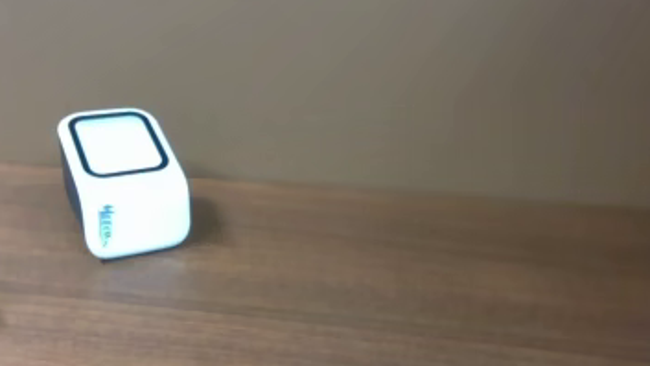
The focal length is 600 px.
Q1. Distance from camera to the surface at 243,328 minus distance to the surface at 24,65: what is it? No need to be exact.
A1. -16cm.

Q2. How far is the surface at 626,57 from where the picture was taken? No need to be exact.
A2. 59cm.

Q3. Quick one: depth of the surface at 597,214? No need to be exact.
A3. 64cm.

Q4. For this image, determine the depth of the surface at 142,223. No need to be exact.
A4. 46cm.

